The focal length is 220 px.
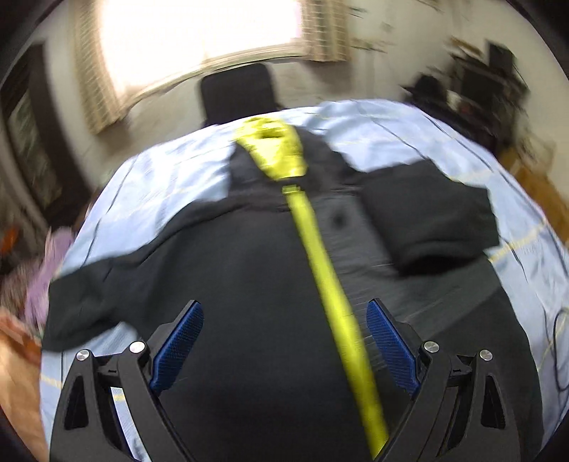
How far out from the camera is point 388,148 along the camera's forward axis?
1.155 feet

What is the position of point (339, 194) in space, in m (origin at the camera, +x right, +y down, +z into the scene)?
(0.067, -0.058, 0.260)

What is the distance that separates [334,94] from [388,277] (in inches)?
53.50

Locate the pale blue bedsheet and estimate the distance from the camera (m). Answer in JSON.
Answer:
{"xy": [160, 171], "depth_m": 0.409}

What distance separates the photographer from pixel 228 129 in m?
0.481

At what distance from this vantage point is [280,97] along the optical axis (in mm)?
1108

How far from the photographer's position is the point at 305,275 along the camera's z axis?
0.646ft

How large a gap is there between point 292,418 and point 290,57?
143.1 centimetres

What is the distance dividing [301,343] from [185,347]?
95mm

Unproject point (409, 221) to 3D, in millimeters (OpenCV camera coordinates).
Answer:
(120, -19, 187)

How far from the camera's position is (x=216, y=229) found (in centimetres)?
24.2

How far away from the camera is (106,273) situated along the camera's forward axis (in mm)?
207

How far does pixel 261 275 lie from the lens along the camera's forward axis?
0.199 metres

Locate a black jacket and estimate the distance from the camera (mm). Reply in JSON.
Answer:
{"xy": [249, 284], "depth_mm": 193}

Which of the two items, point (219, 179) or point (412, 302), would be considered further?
point (219, 179)

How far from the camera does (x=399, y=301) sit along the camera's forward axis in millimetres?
166

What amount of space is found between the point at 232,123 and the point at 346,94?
1029 mm

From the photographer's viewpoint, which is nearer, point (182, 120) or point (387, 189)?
point (387, 189)

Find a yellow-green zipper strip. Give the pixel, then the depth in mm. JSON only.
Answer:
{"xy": [320, 256], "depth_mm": 210}

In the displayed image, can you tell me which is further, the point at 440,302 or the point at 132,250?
the point at 132,250
